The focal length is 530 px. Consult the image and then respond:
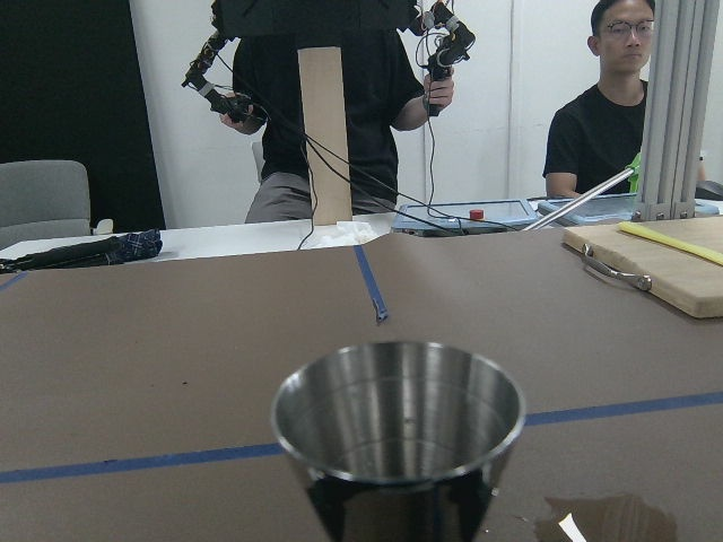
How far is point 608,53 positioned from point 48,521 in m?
1.846

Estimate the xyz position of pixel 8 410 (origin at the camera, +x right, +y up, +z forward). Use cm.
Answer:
(-22.6, -8.7, 33.3)

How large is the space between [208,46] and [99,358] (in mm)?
1017

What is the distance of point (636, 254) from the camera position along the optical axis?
0.496 meters

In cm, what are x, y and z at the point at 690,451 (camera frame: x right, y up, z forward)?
(16.1, -8.7, 25.7)

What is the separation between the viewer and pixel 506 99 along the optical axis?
250.9 cm

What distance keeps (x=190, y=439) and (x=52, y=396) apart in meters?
0.123

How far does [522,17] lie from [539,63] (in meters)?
0.222

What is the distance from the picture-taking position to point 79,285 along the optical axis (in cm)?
58.2

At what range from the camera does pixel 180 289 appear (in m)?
0.542

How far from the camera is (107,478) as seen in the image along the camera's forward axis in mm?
265

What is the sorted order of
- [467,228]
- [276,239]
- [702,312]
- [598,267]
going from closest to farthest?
[702,312], [598,267], [467,228], [276,239]

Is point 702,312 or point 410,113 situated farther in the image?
point 410,113

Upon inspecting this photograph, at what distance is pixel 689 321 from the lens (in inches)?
15.58

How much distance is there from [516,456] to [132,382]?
0.255 metres

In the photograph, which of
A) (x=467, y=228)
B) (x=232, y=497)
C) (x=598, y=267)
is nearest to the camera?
(x=232, y=497)

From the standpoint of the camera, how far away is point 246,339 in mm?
416

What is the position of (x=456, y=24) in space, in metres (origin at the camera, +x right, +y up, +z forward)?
(0.198, 0.524, 1.101)

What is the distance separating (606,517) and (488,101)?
2.513 meters

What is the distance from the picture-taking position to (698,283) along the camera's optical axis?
41.7 centimetres

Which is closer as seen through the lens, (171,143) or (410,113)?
(410,113)

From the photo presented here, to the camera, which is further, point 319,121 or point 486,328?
point 319,121

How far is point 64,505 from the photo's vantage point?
0.248m
